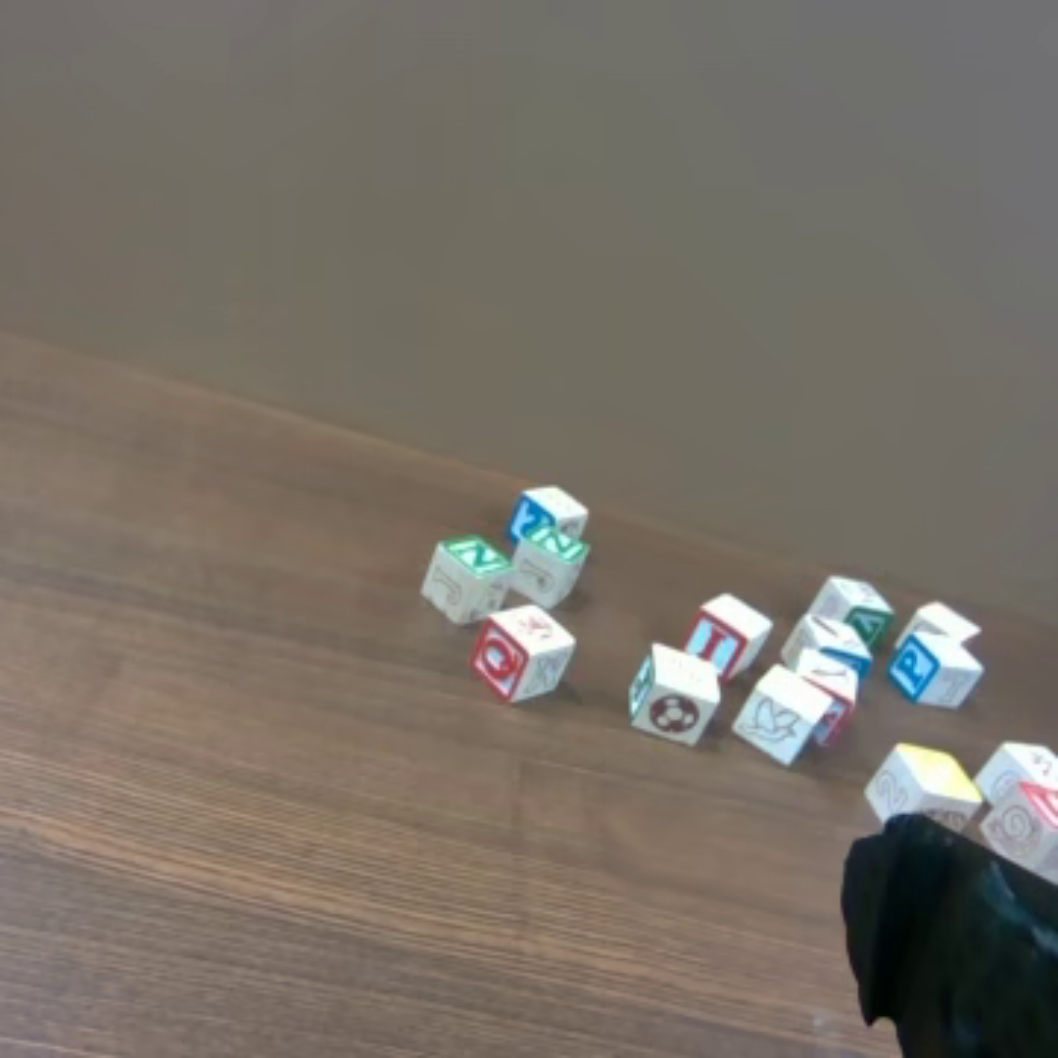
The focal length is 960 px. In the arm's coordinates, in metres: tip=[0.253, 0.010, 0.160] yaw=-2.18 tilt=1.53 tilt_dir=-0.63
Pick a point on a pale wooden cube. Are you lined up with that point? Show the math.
Pale wooden cube: pixel (674, 686)
Where the gripper would land, going straight down: below the picture
Offset right in the picture ≈ 0.163 m
Offset up in the picture ≈ 0.268 m
Picture right, in the arm's axes = (cos(yaw), sin(yaw)) = (cos(-2.18), sin(-2.18)) = (-0.572, -0.820)
Picture up, in the arm's axes = (-sin(yaw), cos(yaw)) = (0.820, -0.572)
Move = offset right × picture right + offset up × picture up = 0.163 × (-0.572, -0.820) + 0.268 × (0.820, -0.572) = (0.127, -0.287) m
New position = tip + move = (0.253, 0.010) + (0.127, -0.287) = (0.380, -0.277) m
Length of the move = √(0.127² + (-0.287)²) = 0.314 m
Lined up (within 0.02 m)? 0.314 ≥ 0.02, so no
